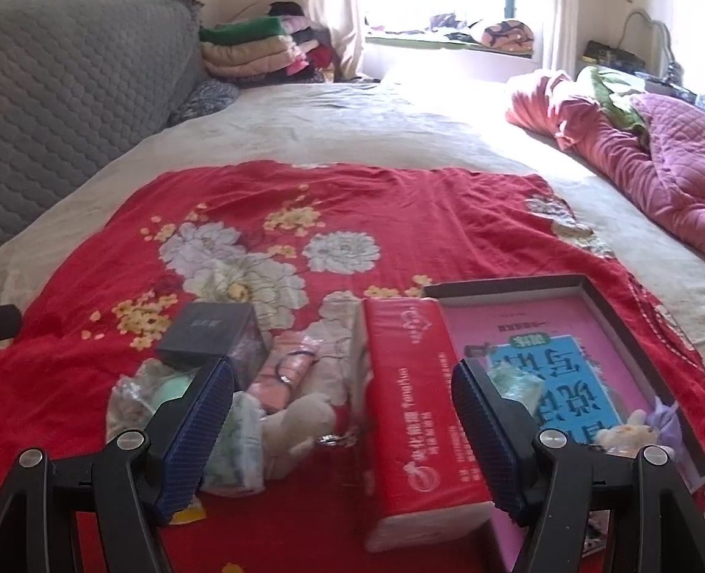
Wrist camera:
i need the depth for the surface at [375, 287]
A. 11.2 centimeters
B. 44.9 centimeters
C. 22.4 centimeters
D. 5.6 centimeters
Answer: B
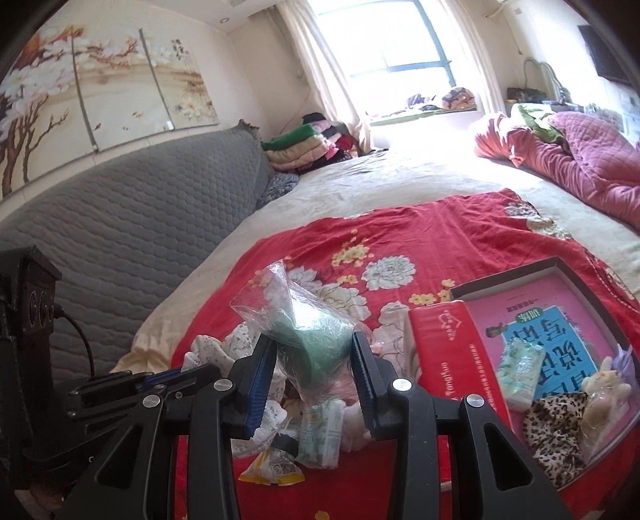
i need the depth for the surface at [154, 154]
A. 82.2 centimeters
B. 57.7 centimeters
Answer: A
